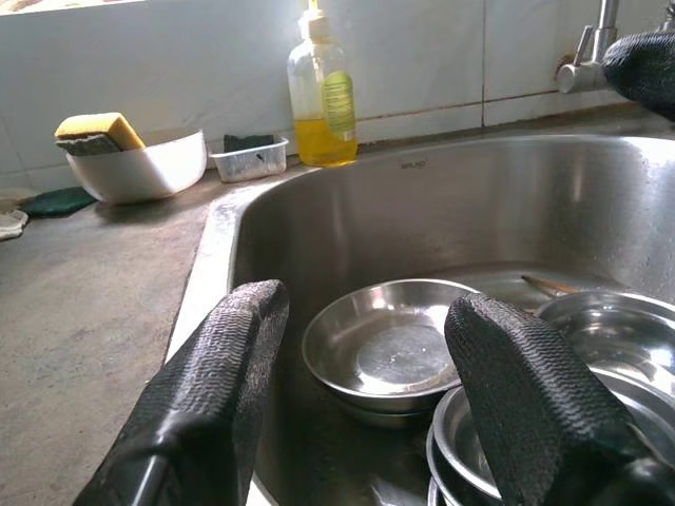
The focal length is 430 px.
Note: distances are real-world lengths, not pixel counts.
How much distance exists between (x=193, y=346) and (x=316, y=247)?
0.406 metres

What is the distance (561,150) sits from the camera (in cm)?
48.8

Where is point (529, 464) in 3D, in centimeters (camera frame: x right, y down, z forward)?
(3.1, 3.3, 6.7)

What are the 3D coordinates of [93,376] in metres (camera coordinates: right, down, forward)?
(-0.104, 0.053, 0.184)

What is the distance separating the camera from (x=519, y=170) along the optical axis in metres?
0.508

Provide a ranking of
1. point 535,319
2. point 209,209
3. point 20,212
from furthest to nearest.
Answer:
point 20,212 > point 209,209 > point 535,319

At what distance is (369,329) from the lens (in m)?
0.457

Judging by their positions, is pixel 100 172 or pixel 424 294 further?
pixel 424 294

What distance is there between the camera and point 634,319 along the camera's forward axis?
0.421 meters

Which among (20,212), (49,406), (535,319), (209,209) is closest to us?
(535,319)

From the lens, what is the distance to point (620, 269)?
475mm

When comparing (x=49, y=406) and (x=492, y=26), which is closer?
(x=49, y=406)

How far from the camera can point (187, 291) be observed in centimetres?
24.3

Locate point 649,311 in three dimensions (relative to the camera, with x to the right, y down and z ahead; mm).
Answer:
(310, 58, 419)

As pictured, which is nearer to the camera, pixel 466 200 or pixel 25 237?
pixel 25 237

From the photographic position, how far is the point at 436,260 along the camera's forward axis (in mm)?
550

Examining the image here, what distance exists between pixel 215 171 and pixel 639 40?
41.4 centimetres

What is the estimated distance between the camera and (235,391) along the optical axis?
0.063 meters

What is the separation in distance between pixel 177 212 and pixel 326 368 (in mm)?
200

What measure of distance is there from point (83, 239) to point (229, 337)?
351 millimetres

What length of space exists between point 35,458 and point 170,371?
12.3 centimetres

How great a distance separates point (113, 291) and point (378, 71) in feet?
1.308

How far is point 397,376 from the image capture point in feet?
1.291
